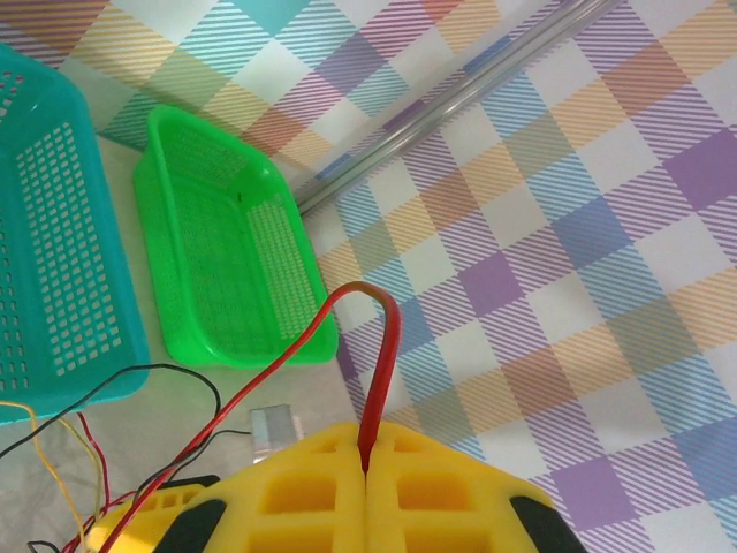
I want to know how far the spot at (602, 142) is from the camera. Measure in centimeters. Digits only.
71.1
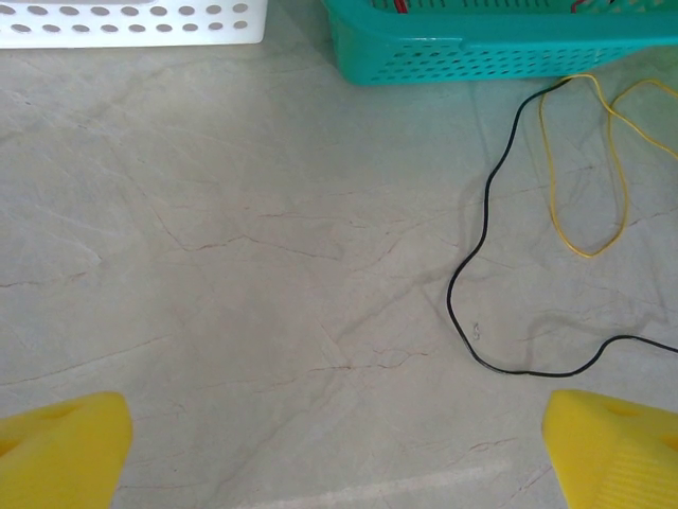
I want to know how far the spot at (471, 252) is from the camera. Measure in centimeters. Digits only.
28.2
